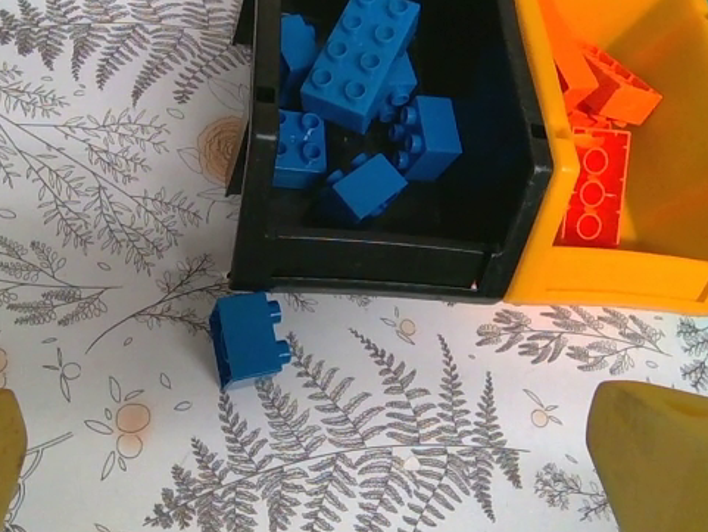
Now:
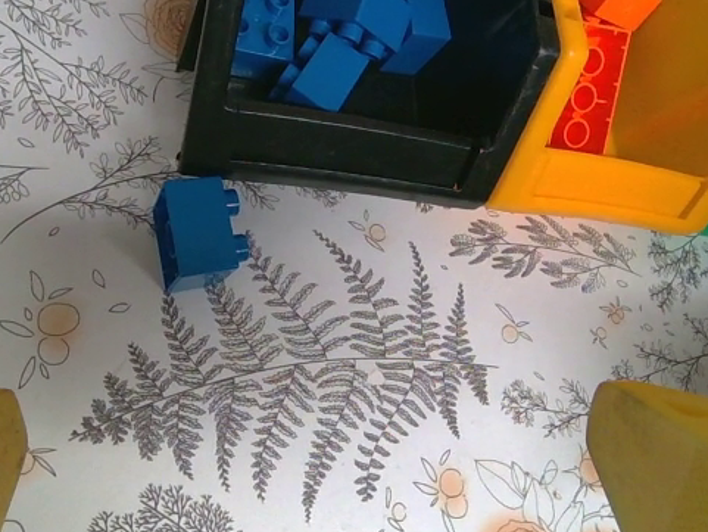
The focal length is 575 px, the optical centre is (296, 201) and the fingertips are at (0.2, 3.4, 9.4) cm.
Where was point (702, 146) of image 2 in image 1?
out of view
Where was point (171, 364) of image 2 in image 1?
[228, 455]
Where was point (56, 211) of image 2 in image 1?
[129, 323]
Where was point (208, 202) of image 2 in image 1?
[255, 314]
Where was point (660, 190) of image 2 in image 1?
[674, 277]
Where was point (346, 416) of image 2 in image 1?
[385, 500]
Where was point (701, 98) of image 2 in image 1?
[707, 187]
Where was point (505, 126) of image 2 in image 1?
[512, 233]
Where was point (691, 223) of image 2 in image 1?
out of view
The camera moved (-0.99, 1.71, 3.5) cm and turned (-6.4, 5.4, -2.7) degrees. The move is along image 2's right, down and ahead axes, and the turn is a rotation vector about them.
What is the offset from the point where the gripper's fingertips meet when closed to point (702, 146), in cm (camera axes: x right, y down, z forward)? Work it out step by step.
Match in image 1: out of view, so can't triangulate
Estimated depth ≈ 25.8 cm
Right of the camera ≈ 18.5 cm
Down from the camera ≈ -2.5 cm
Offset = (right, down, depth) − fingertips = (18.5, -2.5, 25.8) − (0.2, 3.4, 9.4) = (18.3, -5.9, 16.4) cm
Between the fingers? no
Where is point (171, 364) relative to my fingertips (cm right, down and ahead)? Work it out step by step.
Match in image 1: (228, 455)
Lens distortion: small, but the point shifts too little to triangulate reliably
Estimated depth ≈ 19.5 cm
Right of the camera = (x − centre x) × depth / focal length = (171 − 296) × 19.5 / 575 = -4.2 cm
Down from the camera = (y − centre y) × depth / focal length = (364 − 201) × 19.5 / 575 = 5.5 cm
Offset = (right, down, depth) − fingertips = (-4.2, 5.5, 19.5) − (0.2, 3.4, 9.4) = (-4.4, 2.1, 10.1) cm
Between the fingers? no
